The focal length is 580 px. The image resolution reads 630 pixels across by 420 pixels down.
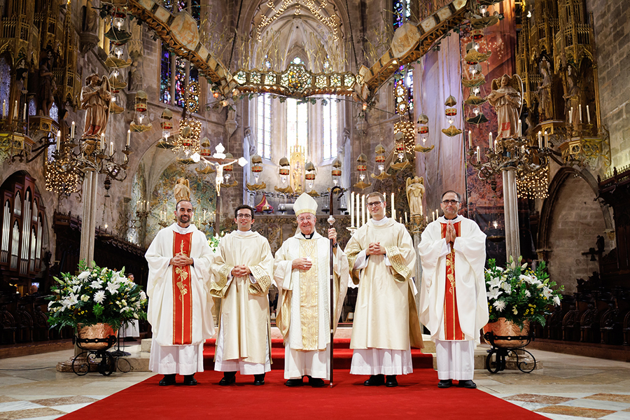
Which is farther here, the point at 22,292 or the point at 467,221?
the point at 22,292

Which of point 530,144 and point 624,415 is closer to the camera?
point 624,415

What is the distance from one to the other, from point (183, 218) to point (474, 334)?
303cm

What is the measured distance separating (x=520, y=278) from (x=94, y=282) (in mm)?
4715

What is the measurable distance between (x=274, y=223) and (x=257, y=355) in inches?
614

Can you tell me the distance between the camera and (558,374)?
619cm

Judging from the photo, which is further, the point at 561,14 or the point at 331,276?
the point at 561,14

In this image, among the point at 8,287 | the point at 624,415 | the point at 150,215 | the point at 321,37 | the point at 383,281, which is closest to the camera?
the point at 624,415

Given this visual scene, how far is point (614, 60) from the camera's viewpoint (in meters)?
11.1

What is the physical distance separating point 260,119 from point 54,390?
2223 cm

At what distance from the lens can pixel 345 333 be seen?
8633 mm

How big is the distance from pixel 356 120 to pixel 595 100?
11.9m

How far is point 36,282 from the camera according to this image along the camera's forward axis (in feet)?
43.5

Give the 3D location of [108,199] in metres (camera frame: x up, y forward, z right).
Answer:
(0.32, 17.06, -6.06)

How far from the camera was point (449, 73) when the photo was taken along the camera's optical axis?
621 inches

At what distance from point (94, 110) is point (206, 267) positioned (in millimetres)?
3472

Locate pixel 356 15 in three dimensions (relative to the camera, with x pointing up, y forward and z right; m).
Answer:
(7.97, 23.83, 1.70)

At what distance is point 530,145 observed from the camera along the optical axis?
11719mm

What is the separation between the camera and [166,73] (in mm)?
21562

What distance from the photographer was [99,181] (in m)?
17.0

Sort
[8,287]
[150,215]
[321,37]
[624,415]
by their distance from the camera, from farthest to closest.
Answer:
[321,37]
[150,215]
[8,287]
[624,415]

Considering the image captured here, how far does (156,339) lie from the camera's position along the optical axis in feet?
18.4

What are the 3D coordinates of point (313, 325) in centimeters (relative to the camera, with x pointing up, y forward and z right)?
(-109, 554, -1)
